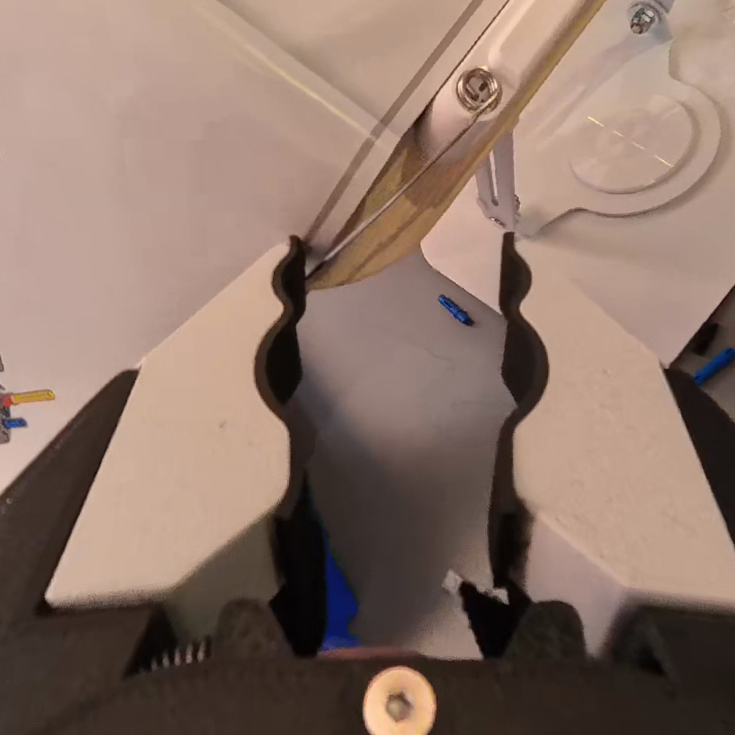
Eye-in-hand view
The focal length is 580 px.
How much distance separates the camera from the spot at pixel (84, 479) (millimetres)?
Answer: Around 78 millimetres.
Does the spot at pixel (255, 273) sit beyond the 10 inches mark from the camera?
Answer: No.
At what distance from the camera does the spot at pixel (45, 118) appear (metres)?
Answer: Around 0.139 metres.
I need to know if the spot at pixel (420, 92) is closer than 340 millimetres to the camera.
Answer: Yes.
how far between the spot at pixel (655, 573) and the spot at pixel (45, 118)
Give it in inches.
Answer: Around 6.1 inches.
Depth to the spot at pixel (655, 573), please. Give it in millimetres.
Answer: Around 64 millimetres.
